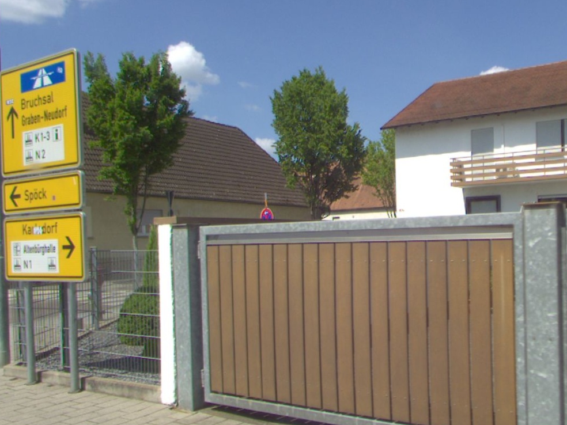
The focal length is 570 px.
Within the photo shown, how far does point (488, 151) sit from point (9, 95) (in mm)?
19236

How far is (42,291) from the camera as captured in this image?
26.4 feet

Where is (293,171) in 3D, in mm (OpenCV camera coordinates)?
(673, -2308, 34003)

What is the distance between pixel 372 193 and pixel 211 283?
4775 cm

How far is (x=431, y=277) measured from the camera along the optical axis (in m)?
3.74

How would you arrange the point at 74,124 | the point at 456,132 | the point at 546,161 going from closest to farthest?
the point at 74,124, the point at 546,161, the point at 456,132

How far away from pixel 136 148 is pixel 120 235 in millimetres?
5273

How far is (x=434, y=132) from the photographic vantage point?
23.8 meters

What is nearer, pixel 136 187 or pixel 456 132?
pixel 456 132

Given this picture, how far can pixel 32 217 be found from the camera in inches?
254

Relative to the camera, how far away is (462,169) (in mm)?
21647

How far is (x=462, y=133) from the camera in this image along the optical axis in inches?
906

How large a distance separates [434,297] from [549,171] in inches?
713

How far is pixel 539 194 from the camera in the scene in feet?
68.7

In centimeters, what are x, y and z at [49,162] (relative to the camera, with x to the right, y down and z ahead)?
(-231, -48, 628)

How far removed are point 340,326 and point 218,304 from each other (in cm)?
129

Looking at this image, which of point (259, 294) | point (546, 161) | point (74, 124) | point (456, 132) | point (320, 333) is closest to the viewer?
point (320, 333)

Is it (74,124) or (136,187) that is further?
(136,187)

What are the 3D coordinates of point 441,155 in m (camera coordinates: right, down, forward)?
(6.75, -2.36, 23.57)

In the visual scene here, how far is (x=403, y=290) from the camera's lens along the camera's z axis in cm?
387

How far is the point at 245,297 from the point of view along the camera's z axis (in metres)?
4.88

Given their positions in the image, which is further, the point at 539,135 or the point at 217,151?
the point at 217,151

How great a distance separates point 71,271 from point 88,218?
55 cm
